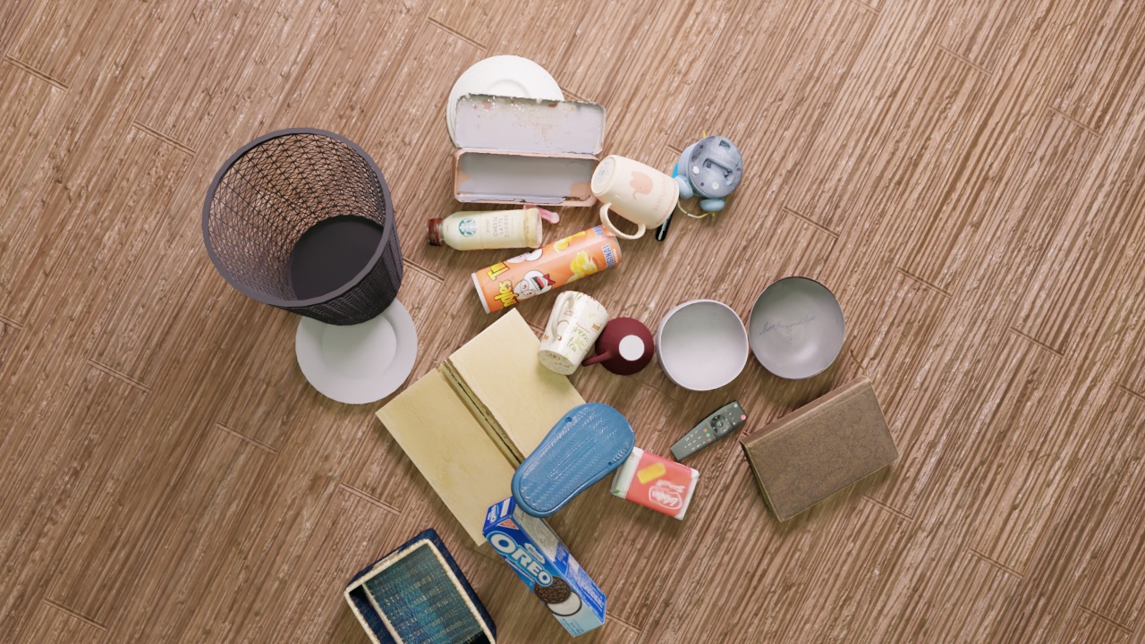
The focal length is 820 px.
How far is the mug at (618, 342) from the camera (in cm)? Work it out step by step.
Edge pixels: (582, 362), (650, 361)
Real span across the line of sight: about 9.8 cm
Span in pixels = sqrt((650 - 582)^2 + (362 - 361)^2) = 68 px
Depth = focal length * real span / span in pixels = 820 * 9.8 / 68 = 118.2 cm
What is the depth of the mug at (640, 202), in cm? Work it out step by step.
Edge pixels: (591, 191), (679, 191)
Real span across the line of sight: about 12.4 cm
Span in pixels = 679 - 591 = 88 px
Depth = focal length * real span / span in pixels = 820 * 12.4 / 88 = 115.5 cm
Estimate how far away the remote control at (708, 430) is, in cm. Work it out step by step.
Edge pixels: (671, 454), (743, 409)
Real span across the line of sight: about 12.7 cm
Span in pixels = sqrt((743 - 671)^2 + (454 - 409)^2) = 85 px
Depth = focal length * real span / span in pixels = 820 * 12.7 / 85 = 122.5 cm
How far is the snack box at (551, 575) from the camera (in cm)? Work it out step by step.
Edge pixels: (493, 504), (601, 625)
Real span across the line of sight: about 22.9 cm
Span in pixels = sqrt((601 - 493)^2 + (625 - 504)^2) = 162 px
Depth = focal length * real span / span in pixels = 820 * 22.9 / 162 = 115.9 cm
